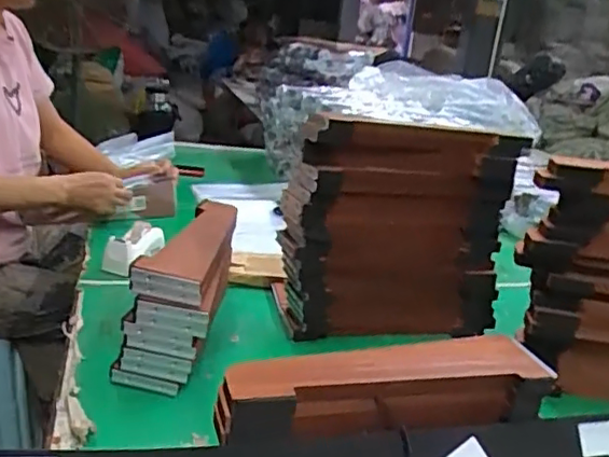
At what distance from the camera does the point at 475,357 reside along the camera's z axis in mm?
572

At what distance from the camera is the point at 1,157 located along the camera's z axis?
3.874 feet

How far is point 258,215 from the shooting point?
4.298 ft

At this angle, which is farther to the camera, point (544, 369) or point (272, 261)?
point (272, 261)

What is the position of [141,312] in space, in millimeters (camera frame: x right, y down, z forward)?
(-177, 91, 679)

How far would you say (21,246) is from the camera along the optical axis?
1209 millimetres

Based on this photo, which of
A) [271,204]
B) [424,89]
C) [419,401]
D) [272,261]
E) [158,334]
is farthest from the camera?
[424,89]

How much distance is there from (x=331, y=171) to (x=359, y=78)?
221.3cm

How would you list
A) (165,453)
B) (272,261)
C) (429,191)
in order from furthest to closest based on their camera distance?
(272,261)
(429,191)
(165,453)

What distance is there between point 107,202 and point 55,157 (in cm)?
58.8

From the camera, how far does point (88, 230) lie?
3.825ft

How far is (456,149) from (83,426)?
571 millimetres

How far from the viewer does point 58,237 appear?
1.354 meters

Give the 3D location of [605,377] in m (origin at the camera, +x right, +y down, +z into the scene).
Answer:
(0.381, 0.189, 0.798)

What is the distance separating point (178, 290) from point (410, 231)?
1.082 feet

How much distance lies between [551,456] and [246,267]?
0.561 metres

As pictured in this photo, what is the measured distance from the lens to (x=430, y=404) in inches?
21.18

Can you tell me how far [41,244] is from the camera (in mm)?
1353

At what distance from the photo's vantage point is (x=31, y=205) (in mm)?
1108

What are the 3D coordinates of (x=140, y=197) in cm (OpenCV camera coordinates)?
(-33.0, -6.2, 125.9)

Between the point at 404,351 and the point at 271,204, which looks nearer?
the point at 404,351

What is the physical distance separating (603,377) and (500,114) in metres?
1.782

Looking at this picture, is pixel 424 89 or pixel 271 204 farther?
pixel 424 89
